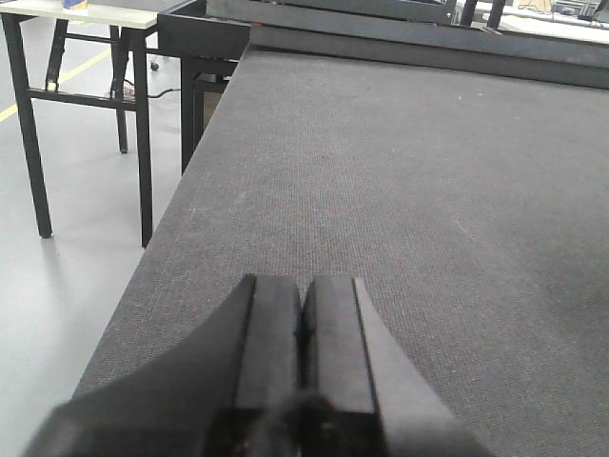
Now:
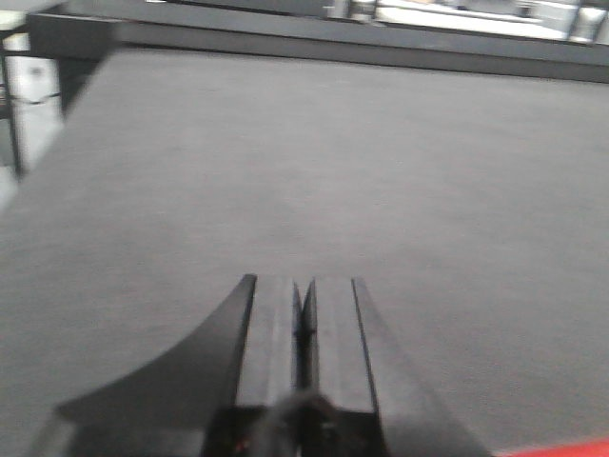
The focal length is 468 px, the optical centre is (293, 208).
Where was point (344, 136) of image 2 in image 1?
[491, 154]
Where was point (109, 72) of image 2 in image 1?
[247, 75]
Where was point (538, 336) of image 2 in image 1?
out of view
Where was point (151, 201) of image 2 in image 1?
[308, 209]
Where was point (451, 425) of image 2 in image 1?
on the gripper
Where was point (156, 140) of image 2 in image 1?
[301, 146]
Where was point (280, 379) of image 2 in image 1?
moved
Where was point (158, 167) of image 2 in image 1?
[308, 174]
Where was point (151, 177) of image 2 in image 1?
[303, 185]
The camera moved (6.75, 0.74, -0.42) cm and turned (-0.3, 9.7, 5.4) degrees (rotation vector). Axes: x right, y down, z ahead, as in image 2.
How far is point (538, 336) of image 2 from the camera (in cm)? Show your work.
Match in image 1: out of view, so can't triangulate
Depth ≈ 30.9 cm
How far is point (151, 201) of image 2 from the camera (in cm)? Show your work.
Match in image 1: (308, 209)
Lens distortion: small
Corrected for the turn = (308, 209) rotated by (0.3, -9.7, -5.4) degrees = (228, 209)
Parallax in x = 228 - 151 = 77 px
Pixels from centre = 228 - 293 = -65 px
Depth = (focal length * move right - pixels from centre * move ahead) / parallax = (468 * 6.75 - (-65) * (-0.42)) / 77 = (3159 - 27.3) / 77 = 3131.7 / 77 = 40.7 cm
